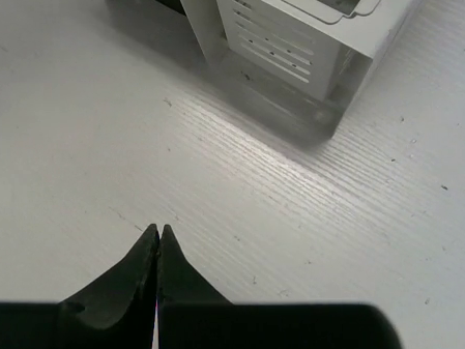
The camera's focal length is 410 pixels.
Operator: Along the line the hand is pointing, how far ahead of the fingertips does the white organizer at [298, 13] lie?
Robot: Estimated 3.1in.
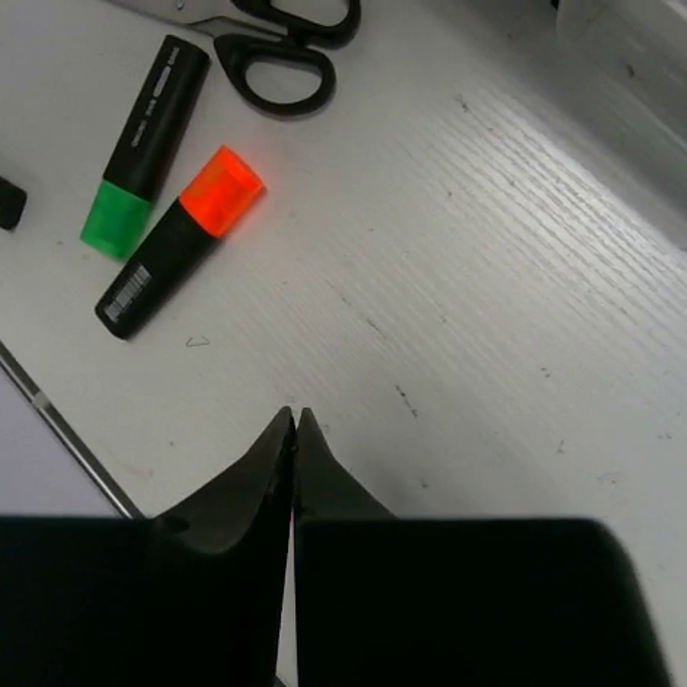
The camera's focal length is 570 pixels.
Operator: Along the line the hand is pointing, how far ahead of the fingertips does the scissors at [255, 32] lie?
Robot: Estimated 7.5in.
